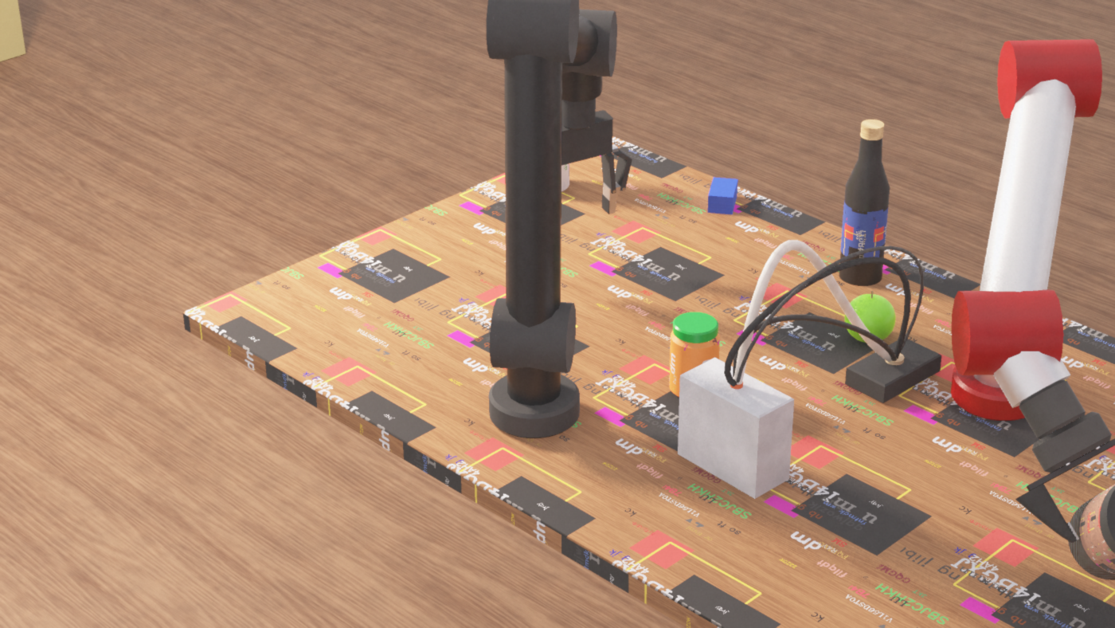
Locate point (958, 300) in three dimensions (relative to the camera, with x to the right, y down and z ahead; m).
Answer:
(0.413, -0.014, 2.008)

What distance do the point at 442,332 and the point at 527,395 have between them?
0.267 meters

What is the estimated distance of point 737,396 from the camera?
2.238 metres

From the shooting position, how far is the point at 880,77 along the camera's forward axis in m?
5.395

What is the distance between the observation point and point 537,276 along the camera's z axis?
229.2 cm

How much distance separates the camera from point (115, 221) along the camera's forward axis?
4.665 meters

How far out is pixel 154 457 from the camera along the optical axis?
3.791 m

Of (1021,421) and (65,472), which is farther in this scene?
(65,472)

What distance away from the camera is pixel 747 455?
88.17 inches

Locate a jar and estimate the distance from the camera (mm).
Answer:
(692, 344), 2401 mm

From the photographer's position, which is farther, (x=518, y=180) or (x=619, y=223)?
(x=619, y=223)

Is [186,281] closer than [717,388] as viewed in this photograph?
No

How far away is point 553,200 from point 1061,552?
0.695 meters

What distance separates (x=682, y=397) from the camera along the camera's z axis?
2294 mm

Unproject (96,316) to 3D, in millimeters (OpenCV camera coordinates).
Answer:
(-1008, 6, 4270)

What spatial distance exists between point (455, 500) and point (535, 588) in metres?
0.308

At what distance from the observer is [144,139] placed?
5.071 meters

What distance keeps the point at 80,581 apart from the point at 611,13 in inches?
61.90
